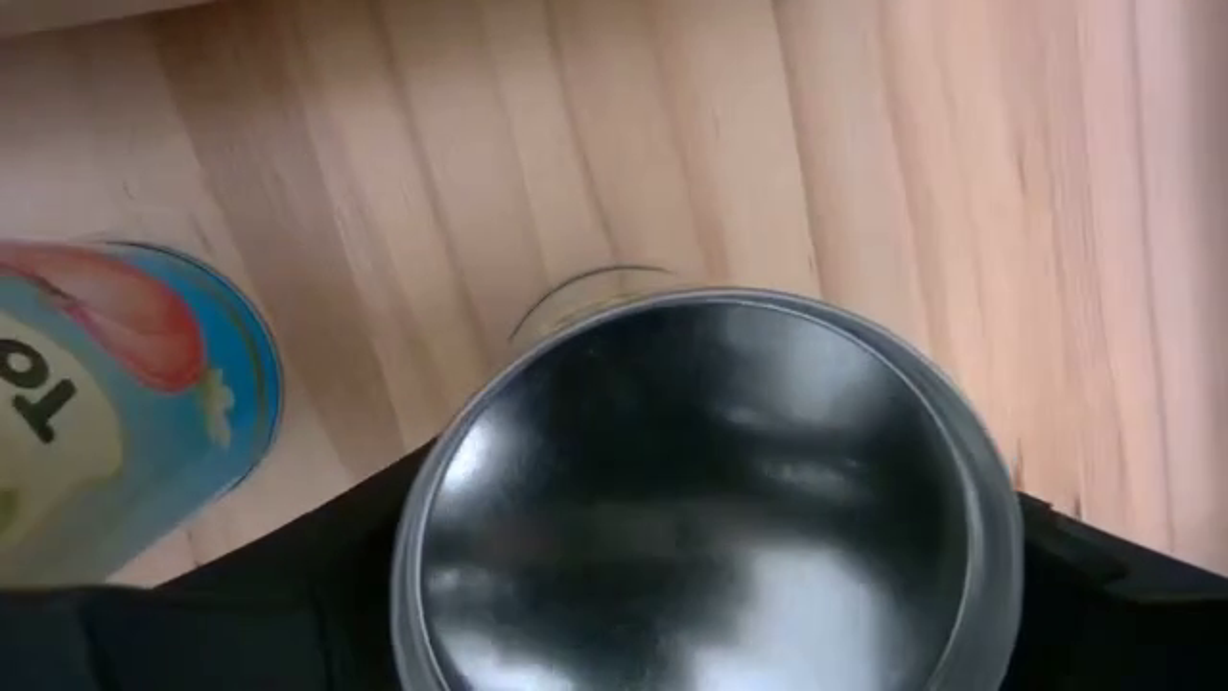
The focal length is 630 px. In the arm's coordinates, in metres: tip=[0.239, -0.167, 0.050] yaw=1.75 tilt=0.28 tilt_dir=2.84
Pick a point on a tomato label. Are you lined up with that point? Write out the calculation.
Tomato label: pixel (108, 417)
Going straight down, the gripper lands at: (670, 454)
Gap right in the image ≈ -0.087 m
Gap up in the image ≈ 0.010 m
Image right, in the arm's axes = (cos(yaw), sin(yaw)) = (cos(1.75), sin(1.75)) = (-0.178, 0.984)
Image up, in the arm's axes = (-sin(yaw), cos(yaw)) = (-0.984, -0.178)
Move = gap right · image right + gap up · image up = -0.087 · (-0.178, 0.984) + 0.010 · (-0.984, -0.178) = (0.006, -0.087) m
Target = tip + move = (0.239, -0.167) + (0.006, -0.087) = (0.245, -0.254) m
Distance to move = √(0.006² + (-0.087)²) = 0.087 m
Lined up (within 0.02 m)? 0.087 ≥ 0.02, so no
